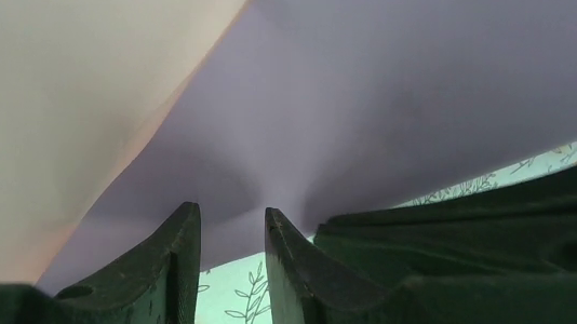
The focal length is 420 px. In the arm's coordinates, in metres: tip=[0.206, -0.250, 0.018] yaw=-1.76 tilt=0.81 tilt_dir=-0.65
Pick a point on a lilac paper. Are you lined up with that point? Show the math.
Lilac paper: pixel (400, 65)
Where the gripper would land if lowered vertically: (221, 208)
Error right in the image ≈ 0.079 m
Error up in the image ≈ 0.053 m
Image right, in the arm's axes = (cos(yaw), sin(yaw)) = (cos(-1.76), sin(-1.76)) = (-0.188, -0.982)
Image up, in the arm's axes = (-sin(yaw), cos(yaw)) = (0.982, -0.188)
Move = error right · image right + error up · image up = 0.079 · (-0.188, -0.982) + 0.053 · (0.982, -0.188) = (0.037, -0.088) m
Target = tip + move = (0.206, -0.250) + (0.037, -0.088) = (0.243, -0.338) m
Length of the move = √(0.037² + (-0.088)²) = 0.095 m
Lined up (within 0.02 m)? 0.095 ≥ 0.02, so no
